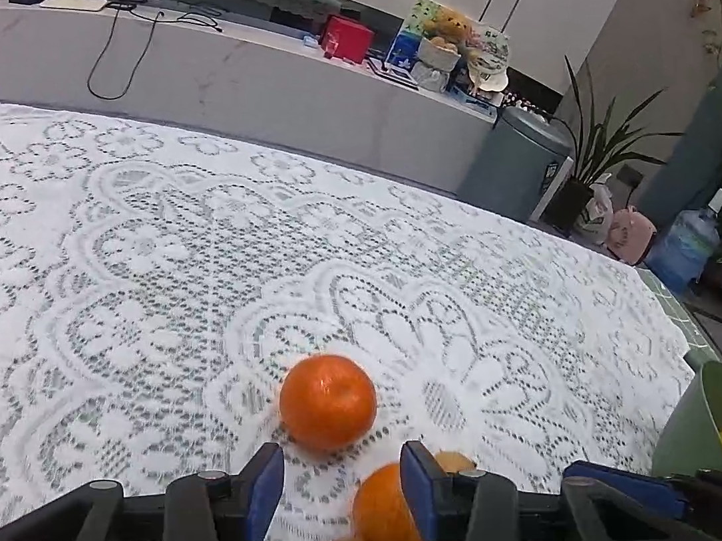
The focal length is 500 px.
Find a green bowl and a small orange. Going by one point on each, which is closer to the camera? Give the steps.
Green bowl: pixel (719, 400), depth ≈ 31.8 cm
Small orange: pixel (327, 397), depth ≈ 21.3 cm
Depths: 21.3 < 31.8
Closer to the camera: small orange
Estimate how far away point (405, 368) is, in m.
0.294
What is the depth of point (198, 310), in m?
0.269
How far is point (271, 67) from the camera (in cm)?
128.6
